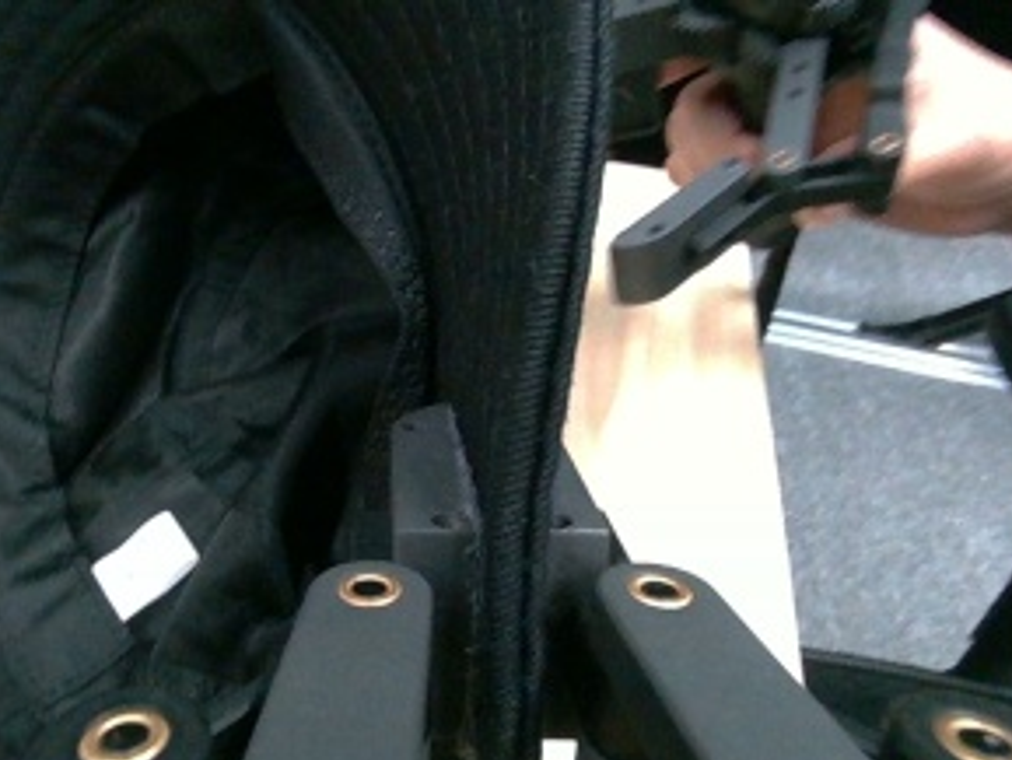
**Give the depth of the black hat @ 124,358 relative to the camera. In m, please. A rough figure will do.**
0.26 m

**From this photo, how wide is the small white label @ 155,558 (m)? A rough figure will do.**
0.03 m

**How far is the small white label @ 155,558 from where the picture was taken (m)? A rough figure will do.**
0.24 m

